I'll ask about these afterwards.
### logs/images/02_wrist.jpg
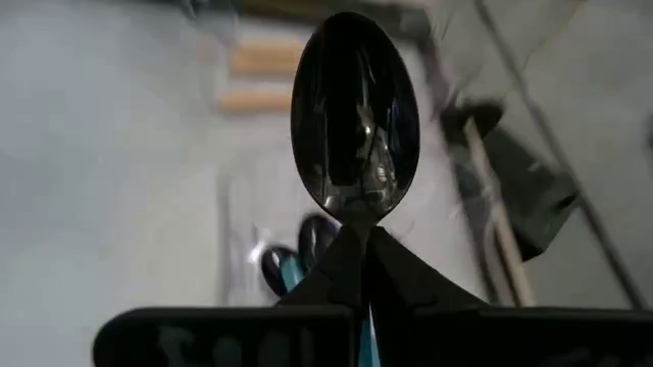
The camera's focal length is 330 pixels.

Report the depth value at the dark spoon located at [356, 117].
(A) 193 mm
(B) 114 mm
B

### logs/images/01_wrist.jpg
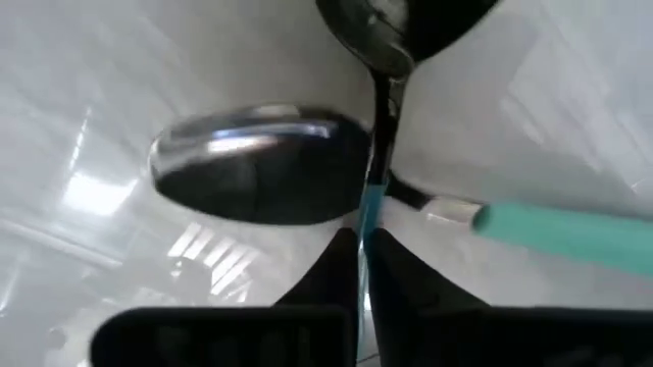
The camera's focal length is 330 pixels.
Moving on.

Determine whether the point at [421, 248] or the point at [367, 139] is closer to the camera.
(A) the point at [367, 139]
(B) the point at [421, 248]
A

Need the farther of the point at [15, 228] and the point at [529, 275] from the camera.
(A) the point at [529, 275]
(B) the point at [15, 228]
A

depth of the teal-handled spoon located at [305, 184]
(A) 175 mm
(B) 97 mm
B

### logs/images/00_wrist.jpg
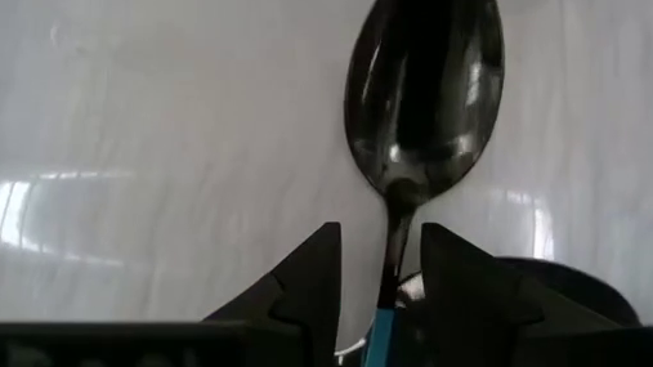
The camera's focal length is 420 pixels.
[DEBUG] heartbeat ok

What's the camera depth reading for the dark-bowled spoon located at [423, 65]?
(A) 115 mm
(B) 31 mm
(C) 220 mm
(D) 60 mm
A

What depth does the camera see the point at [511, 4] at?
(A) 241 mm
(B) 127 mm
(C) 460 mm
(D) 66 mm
B

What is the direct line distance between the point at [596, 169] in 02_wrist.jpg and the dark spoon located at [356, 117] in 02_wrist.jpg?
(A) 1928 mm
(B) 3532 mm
A

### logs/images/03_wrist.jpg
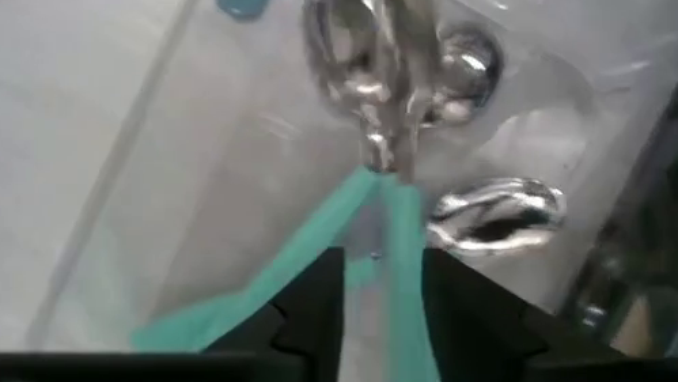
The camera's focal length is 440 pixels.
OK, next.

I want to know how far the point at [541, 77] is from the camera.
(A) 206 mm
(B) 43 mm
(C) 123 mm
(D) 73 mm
A

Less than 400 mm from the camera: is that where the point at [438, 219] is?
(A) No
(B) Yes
B

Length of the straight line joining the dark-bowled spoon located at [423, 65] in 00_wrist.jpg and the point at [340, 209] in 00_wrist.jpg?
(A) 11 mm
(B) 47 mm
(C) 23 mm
B

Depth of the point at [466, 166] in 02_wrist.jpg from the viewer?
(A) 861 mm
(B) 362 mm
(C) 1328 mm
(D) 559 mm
B

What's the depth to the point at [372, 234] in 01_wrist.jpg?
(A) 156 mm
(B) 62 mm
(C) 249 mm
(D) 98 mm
D

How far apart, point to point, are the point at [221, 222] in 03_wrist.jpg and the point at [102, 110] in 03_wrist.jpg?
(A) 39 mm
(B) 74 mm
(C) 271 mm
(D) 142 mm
B

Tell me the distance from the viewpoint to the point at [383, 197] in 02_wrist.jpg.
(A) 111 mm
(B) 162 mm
A

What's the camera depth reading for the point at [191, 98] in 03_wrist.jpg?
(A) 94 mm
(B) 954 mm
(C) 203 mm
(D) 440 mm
C

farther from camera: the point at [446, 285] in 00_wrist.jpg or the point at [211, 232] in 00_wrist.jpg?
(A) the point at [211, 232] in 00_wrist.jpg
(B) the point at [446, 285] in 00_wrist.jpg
A

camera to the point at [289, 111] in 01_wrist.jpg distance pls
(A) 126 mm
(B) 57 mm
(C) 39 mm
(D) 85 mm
D

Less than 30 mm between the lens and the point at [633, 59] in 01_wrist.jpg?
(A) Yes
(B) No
B

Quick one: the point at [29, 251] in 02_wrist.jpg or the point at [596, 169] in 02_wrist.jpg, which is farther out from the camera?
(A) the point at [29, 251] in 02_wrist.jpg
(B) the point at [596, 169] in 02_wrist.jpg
B

